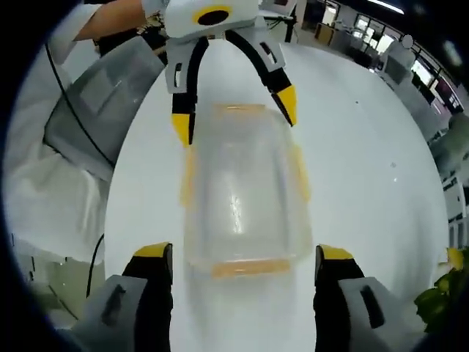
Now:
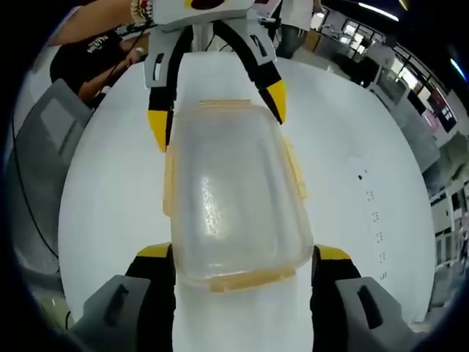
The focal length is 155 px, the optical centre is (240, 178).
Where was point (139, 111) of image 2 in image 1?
[213, 60]
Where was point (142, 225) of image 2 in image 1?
[231, 96]
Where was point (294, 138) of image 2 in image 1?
[312, 78]
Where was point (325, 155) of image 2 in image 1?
[331, 87]
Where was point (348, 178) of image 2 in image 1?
[348, 99]
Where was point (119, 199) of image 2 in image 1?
[211, 89]
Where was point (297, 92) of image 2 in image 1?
[312, 61]
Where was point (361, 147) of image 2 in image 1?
[358, 92]
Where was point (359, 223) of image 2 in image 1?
[361, 120]
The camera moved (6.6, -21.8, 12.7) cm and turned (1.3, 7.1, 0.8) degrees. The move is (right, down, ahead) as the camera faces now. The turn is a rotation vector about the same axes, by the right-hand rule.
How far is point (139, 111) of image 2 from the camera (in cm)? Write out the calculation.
In image 1: (213, 60)
Lens distortion: too large to triangulate
Estimated depth ≈ 23.8 cm
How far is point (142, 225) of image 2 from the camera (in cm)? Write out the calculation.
In image 1: (231, 96)
Lens distortion: too large to triangulate
Estimated depth ≈ 15.8 cm
